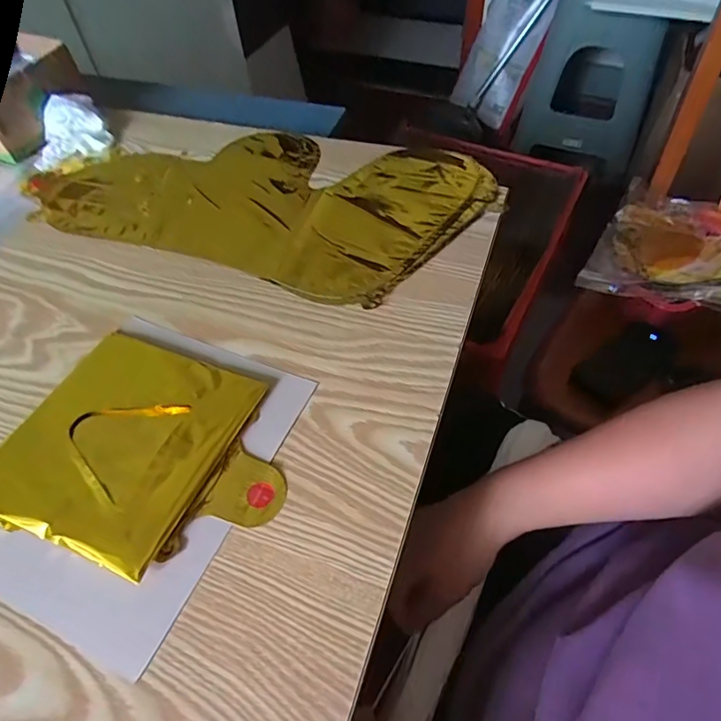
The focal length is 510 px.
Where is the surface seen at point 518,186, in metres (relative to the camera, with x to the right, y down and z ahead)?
(0.310, -0.341, 0.999)

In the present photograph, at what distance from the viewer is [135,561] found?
27.9 cm

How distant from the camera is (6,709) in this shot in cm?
25.2

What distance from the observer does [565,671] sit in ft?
0.963

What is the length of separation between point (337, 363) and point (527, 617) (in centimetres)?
23.5

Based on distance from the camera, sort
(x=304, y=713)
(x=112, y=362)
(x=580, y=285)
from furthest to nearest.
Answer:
(x=580, y=285)
(x=112, y=362)
(x=304, y=713)

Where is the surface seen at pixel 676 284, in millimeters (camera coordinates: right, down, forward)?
(457, -109, 736)

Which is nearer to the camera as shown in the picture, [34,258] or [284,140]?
[34,258]

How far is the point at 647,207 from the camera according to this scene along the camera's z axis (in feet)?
2.662

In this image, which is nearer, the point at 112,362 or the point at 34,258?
the point at 112,362

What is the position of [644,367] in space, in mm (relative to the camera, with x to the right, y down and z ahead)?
(429, 10, 768)

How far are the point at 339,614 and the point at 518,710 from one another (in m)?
0.146

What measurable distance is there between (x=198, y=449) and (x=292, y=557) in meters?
0.091

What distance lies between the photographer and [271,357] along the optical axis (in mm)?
368

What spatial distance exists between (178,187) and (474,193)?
11.16 inches

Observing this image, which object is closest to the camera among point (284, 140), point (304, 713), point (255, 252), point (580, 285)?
point (304, 713)

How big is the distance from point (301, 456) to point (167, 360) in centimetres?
12.8

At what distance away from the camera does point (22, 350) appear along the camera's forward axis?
0.390 m

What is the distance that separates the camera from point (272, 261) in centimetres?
42.4

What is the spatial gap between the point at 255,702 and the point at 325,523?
91 millimetres

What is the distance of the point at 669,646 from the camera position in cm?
24.5

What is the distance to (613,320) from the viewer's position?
74.4 centimetres
